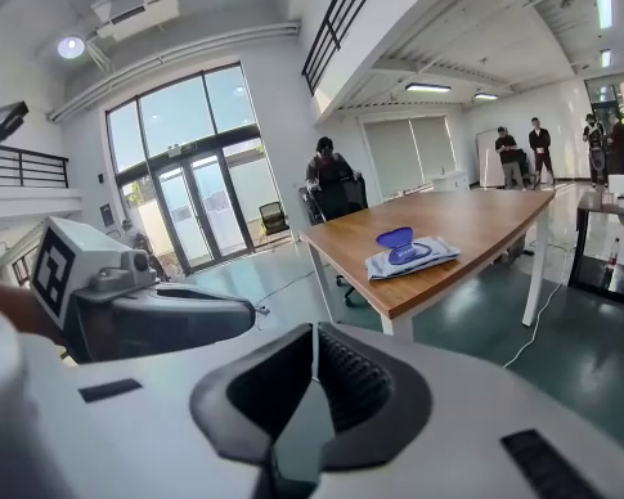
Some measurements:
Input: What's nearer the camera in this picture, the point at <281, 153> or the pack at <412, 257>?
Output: pack at <412, 257>
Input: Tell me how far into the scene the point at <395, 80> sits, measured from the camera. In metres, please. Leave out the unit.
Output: 2.61
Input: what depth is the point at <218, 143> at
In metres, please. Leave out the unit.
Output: 3.67
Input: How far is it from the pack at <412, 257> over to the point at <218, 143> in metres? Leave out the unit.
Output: 4.63
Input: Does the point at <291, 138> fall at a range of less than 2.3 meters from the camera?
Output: nope
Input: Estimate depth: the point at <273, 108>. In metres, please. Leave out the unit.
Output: 3.48
